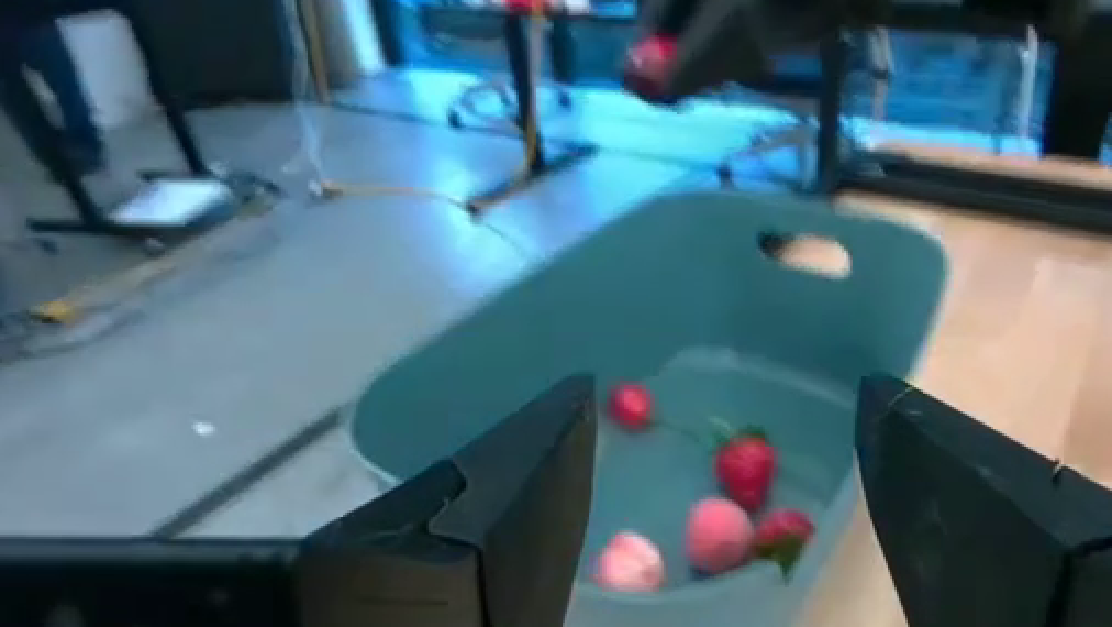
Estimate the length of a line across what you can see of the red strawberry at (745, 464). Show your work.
True size ≈ 3.4 cm
Opposite edges: (724, 443), (770, 489)
Size in the image = √((770 - 724)² + (489 - 443)²) = 65 px
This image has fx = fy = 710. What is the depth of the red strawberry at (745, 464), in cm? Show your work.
Distance from the camera = focal length · true size / size in the image = 710 · 3.4 / 65 = 37.1 cm
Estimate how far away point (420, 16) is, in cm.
457.4
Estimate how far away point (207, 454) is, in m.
1.86
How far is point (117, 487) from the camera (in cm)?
177.4
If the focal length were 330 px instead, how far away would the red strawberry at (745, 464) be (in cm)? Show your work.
Distance from the camera = focal length · true size / size in the image = 330 · 3.4 / 65 = 17.3 cm
